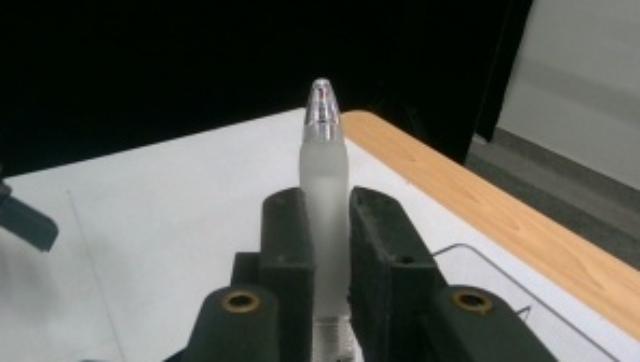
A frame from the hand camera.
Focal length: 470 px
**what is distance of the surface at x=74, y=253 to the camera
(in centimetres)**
35.8

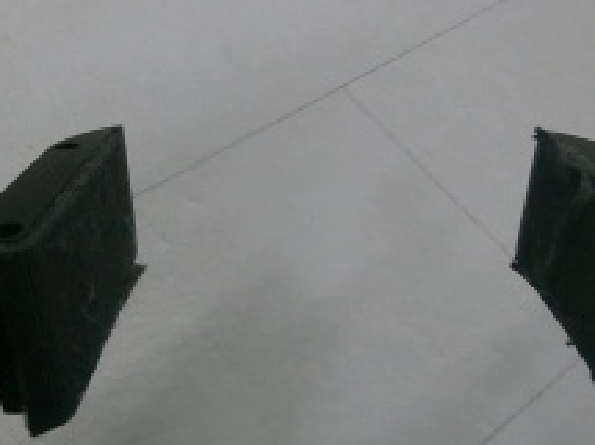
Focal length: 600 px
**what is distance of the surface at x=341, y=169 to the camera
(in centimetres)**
15.9

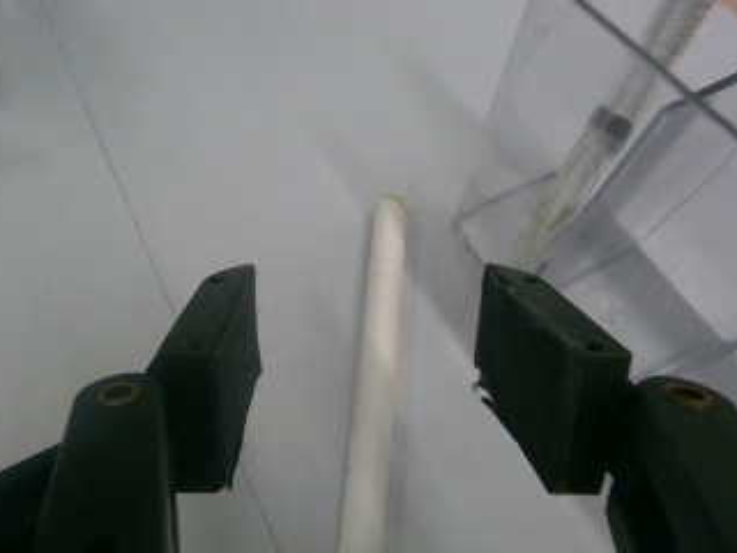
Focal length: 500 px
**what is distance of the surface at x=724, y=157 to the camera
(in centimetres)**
9.0

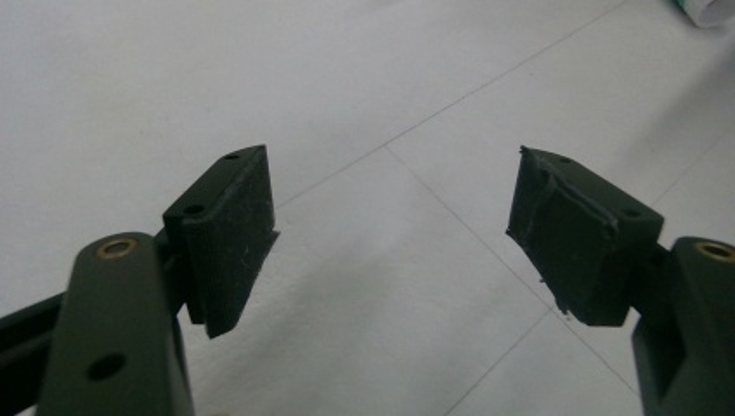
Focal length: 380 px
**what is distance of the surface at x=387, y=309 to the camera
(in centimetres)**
12.6

